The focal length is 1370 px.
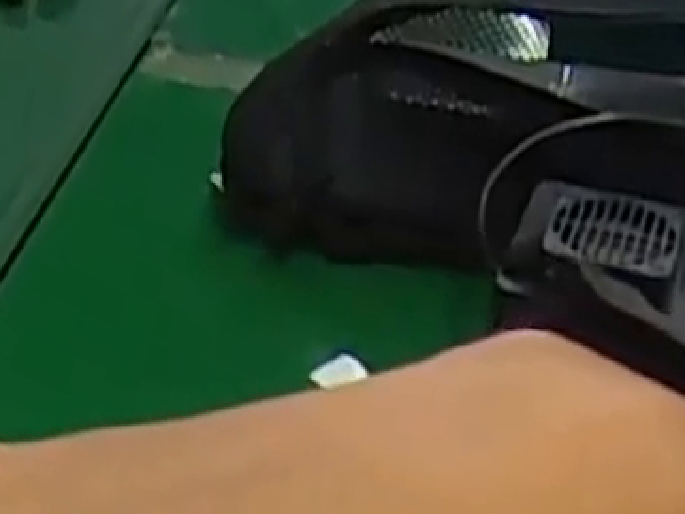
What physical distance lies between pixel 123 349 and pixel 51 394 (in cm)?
5.0

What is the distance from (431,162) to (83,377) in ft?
0.616

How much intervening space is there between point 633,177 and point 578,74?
8.6cm

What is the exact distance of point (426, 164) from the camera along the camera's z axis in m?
0.530

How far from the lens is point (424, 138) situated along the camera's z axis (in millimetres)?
530

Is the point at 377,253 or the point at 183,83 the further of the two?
the point at 183,83

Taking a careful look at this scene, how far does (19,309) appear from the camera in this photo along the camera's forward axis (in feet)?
1.910

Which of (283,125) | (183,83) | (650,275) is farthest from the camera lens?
(183,83)

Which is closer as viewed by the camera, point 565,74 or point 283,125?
point 283,125

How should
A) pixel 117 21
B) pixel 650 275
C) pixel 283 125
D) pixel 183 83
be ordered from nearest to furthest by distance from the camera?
pixel 650 275 → pixel 283 125 → pixel 183 83 → pixel 117 21

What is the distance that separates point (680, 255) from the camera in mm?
440

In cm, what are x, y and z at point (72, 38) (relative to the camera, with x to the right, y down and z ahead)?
(-14.4, -11.6, 72.5)

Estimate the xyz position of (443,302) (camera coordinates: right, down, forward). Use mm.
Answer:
(40, 18, 541)

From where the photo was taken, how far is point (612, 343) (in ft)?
0.646

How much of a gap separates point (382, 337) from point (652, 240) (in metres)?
0.161

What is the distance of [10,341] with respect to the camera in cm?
59.6

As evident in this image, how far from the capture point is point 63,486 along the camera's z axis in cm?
15.8

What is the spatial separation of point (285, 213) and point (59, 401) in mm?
168

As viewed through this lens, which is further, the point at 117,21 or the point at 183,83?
the point at 117,21

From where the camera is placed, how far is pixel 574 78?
0.558 meters

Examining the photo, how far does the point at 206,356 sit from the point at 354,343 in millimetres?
67

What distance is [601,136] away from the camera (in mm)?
465

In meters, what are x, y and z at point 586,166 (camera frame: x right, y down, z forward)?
(0.085, -0.032, 0.479)
